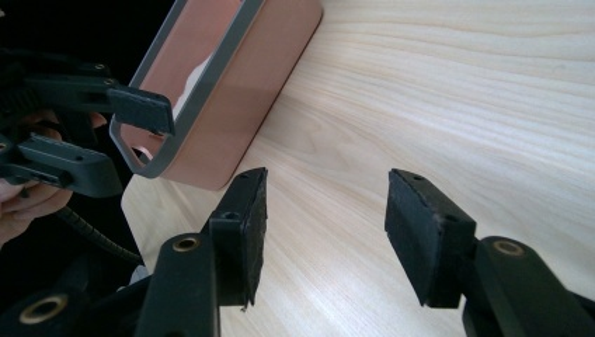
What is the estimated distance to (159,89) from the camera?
42.5cm

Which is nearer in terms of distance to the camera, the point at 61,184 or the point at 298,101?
the point at 61,184

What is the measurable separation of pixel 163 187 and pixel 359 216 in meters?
0.32

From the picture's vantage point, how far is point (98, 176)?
0.14 metres

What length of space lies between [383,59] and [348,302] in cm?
19.7

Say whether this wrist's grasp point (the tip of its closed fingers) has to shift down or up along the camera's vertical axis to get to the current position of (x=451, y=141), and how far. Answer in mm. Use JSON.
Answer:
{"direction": "up", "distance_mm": 25}

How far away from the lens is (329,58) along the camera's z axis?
0.31 m

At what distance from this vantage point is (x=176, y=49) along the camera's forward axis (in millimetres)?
421

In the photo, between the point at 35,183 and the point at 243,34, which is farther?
the point at 243,34

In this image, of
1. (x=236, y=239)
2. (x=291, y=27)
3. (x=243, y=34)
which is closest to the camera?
(x=236, y=239)

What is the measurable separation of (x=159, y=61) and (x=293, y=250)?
32.6cm

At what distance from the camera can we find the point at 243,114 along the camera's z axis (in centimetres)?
31.4

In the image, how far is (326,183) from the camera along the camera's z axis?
0.840 feet

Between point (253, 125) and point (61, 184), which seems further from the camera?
point (253, 125)

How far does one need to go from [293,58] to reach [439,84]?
163mm

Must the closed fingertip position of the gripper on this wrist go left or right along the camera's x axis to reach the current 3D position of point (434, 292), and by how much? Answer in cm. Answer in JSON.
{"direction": "right", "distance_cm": 2.3}

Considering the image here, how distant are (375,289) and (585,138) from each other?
0.14 meters

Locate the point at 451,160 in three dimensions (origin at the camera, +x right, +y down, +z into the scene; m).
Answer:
(0.100, -0.005, 0.198)

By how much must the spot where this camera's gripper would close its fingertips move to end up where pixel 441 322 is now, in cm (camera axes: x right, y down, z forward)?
(7.2, 8.0, 5.8)

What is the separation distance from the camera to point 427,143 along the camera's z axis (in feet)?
0.69

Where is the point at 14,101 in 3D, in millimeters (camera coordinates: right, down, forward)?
(-167, -39, 179)

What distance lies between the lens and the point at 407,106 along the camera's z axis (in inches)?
9.14

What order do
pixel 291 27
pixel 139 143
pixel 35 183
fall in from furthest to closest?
pixel 139 143 > pixel 291 27 > pixel 35 183

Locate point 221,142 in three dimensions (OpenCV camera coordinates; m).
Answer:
(-0.077, -0.026, 0.309)

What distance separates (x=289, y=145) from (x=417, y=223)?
23.1 cm

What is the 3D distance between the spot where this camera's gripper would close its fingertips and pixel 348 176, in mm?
136

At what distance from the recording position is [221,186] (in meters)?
0.34
